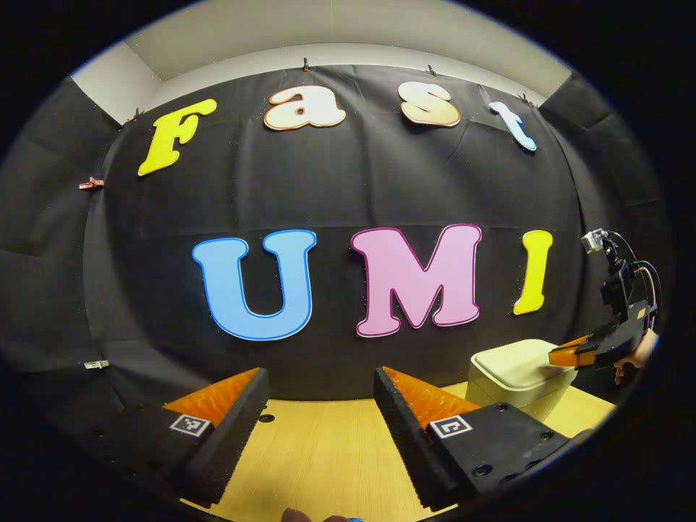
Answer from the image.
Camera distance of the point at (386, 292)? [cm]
53.3cm, roughly.
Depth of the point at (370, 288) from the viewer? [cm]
Depth: 53.0cm.
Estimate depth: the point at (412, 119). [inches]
Close to 20.6in.
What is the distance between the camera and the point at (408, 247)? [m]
The camera is 0.525m from the point at (408, 247).
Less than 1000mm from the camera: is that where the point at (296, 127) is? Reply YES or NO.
YES
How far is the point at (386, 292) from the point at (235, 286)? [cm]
Around 35.8cm, point to point.
